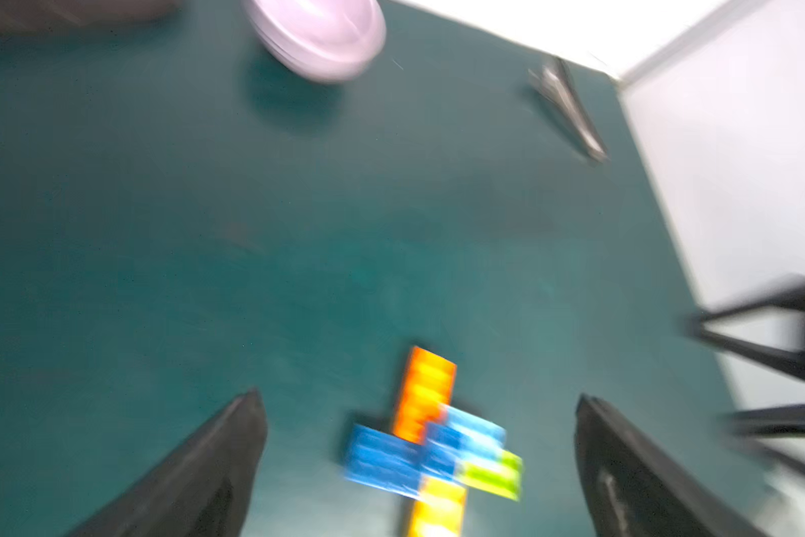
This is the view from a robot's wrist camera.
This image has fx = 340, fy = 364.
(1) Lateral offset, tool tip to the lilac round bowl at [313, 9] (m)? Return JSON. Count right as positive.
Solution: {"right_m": -0.112}
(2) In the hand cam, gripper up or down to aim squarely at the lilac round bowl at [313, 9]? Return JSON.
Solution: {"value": "up"}
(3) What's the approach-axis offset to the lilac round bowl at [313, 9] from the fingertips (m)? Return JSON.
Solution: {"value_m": 0.346}
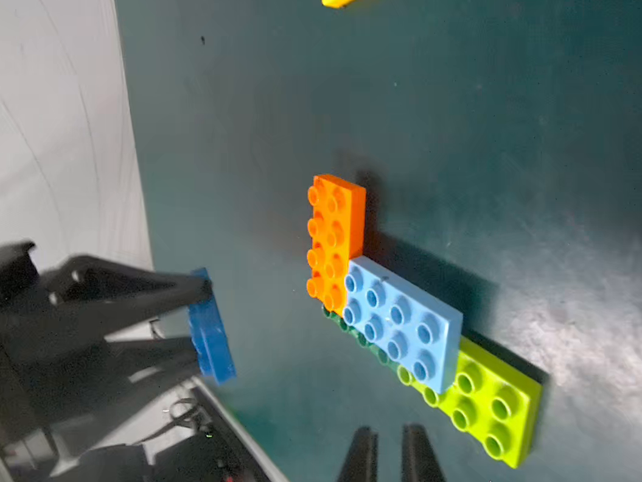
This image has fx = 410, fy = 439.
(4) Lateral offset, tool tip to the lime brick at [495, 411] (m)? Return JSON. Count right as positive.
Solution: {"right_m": 0.046}
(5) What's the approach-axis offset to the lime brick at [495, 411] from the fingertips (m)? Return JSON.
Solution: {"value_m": 0.047}
